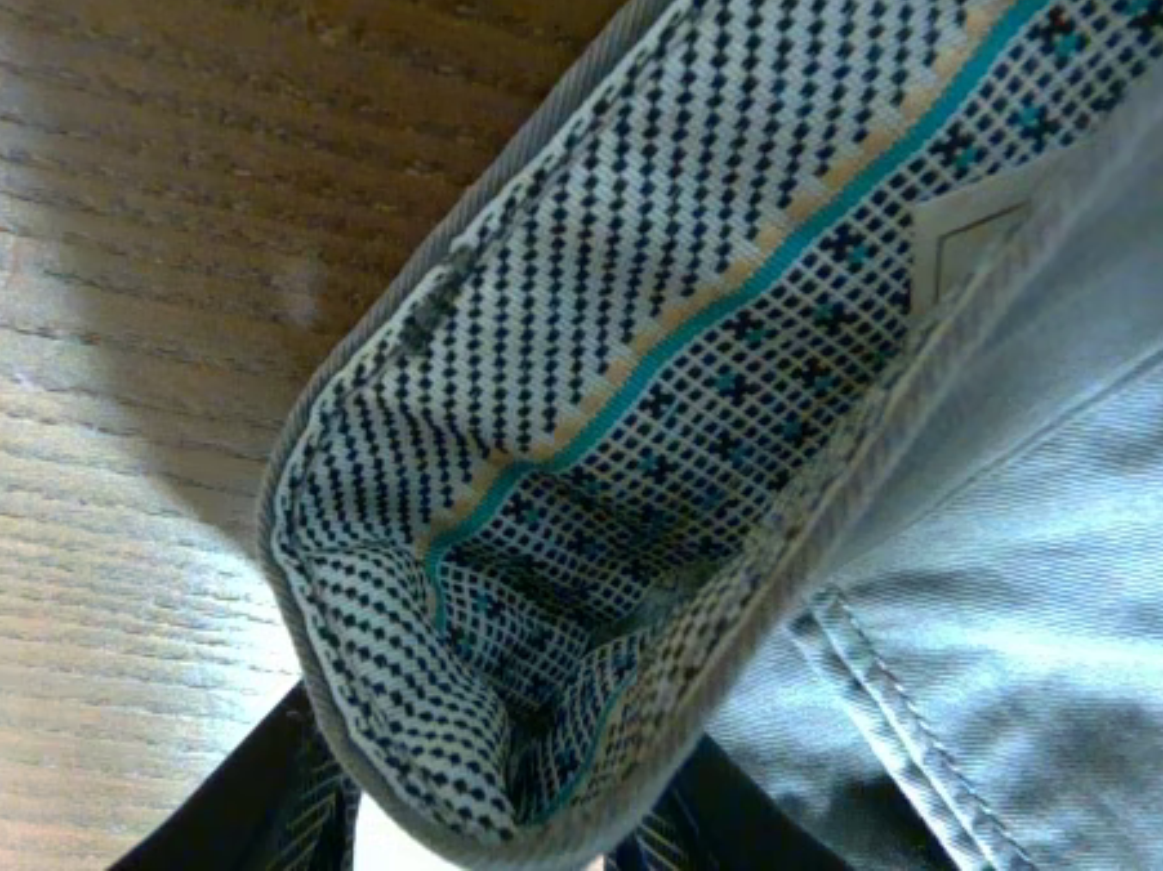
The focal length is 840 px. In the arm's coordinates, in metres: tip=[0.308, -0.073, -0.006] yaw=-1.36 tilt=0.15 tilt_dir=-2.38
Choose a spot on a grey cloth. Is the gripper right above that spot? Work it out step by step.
Grey cloth: at (1043, 630)
Where the gripper would land: (468, 696)
Error right in the image ≈ 0.063 m
Error up in the image ≈ 0.011 m
Image right, in the arm's axes = (cos(yaw), sin(yaw)) = (cos(-1.36), sin(-1.36)) = (0.209, -0.978)
Image up, in the arm's axes = (-sin(yaw), cos(yaw)) = (0.978, 0.209)
Move = error right · image right + error up · image up = 0.063 · (0.209, -0.978) + 0.011 · (0.978, 0.209) = (0.024, -0.059) m
New position = tip + move = (0.308, -0.073) + (0.024, -0.059) = (0.332, -0.132) m
Length of the move = √(0.024² + (-0.059)²) = 0.064 m
Lined up (within 0.02 m)? 0.064 ≥ 0.02, so no
